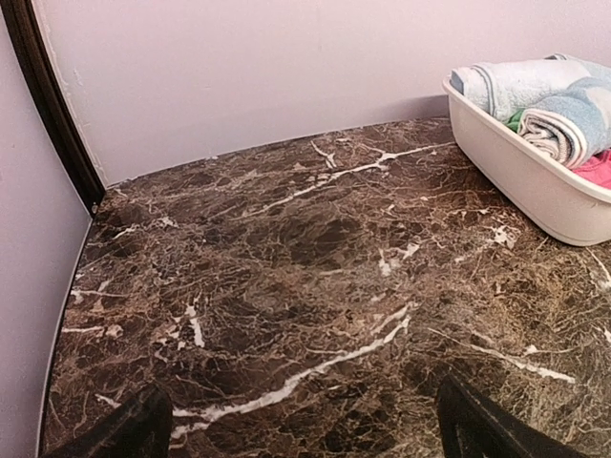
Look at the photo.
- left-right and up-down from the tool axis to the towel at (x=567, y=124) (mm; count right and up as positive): [+204, +87]
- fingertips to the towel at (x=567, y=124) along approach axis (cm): 13.9
